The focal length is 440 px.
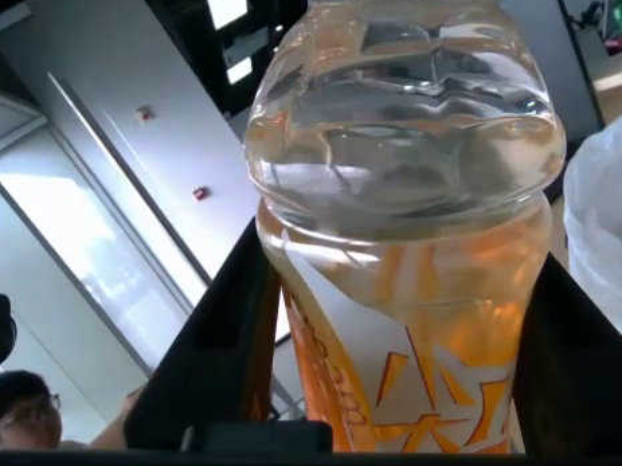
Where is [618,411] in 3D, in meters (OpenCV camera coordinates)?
(0.048, 0.028, 0.064)

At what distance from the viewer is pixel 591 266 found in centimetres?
48.7

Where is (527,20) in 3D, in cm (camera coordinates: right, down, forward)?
(39.2, -38.5, 76.2)

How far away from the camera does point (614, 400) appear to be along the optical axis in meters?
0.066

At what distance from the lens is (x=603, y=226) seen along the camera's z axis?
51.6 cm

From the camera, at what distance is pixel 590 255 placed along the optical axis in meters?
0.491

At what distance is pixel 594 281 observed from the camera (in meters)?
0.480

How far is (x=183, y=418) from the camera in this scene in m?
0.069

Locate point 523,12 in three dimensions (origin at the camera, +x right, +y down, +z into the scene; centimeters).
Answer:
(38.5, -40.0, 76.4)

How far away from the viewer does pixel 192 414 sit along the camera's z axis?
0.069 m

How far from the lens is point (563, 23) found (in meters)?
0.702

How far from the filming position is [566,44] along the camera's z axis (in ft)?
2.346
